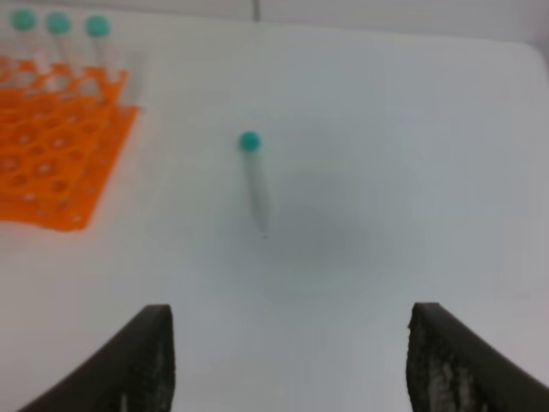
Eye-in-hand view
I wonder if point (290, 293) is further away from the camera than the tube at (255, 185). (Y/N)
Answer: N
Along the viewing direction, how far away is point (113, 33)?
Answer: 0.66 meters
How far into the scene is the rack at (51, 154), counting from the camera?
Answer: 0.47 meters
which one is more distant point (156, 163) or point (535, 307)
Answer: Point (156, 163)
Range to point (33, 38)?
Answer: 0.52 meters
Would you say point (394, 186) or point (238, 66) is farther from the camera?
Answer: Point (238, 66)
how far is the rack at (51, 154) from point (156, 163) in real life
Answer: 0.10 meters
